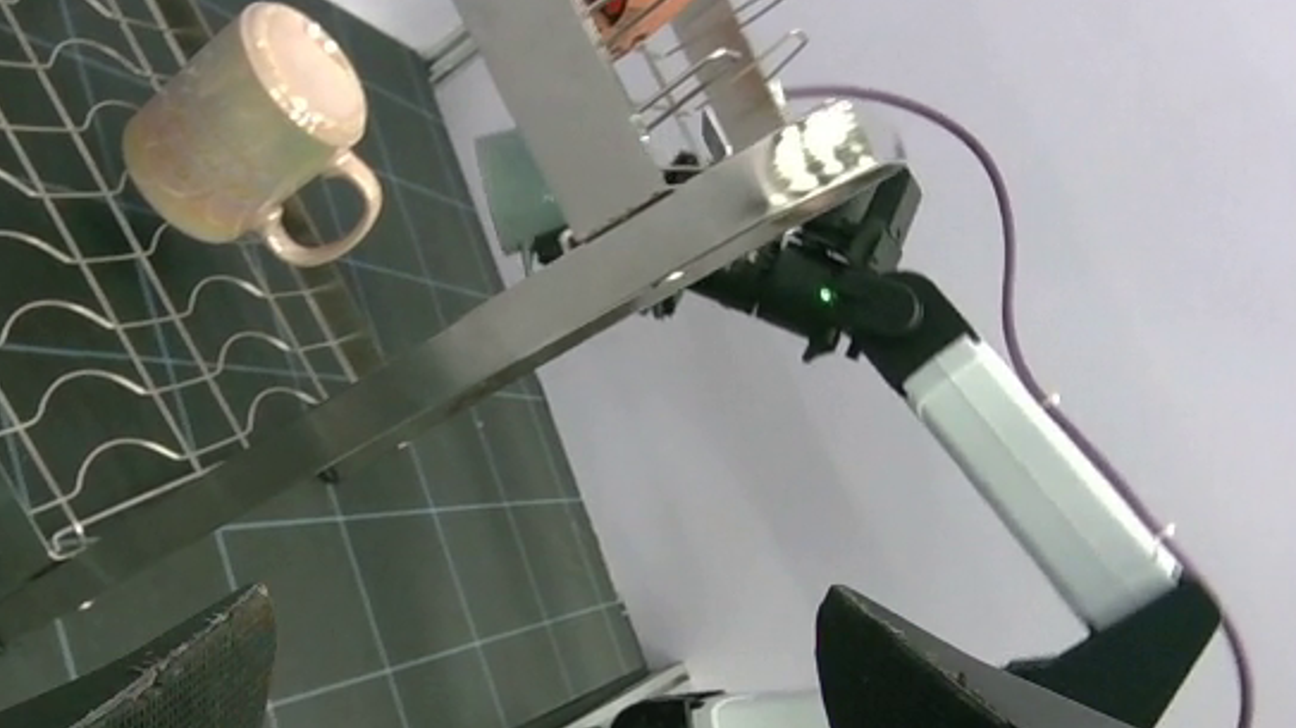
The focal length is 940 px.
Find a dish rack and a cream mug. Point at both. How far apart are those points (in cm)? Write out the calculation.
Dish rack: at (115, 354), depth ≈ 48.3 cm
Cream mug: at (258, 118), depth ≈ 47.2 cm
Gap in the image plane ≈ 14.1 cm
Depth gap = 48.3 - 47.2 = 1.1 cm
Total distance = sqrt(gap in the image plane^2 + depth gap^2) = sqrt(14.1^2 + 1.1^2) = 14.1 cm
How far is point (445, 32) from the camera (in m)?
1.03
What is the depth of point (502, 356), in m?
0.28
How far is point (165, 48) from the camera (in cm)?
60.1
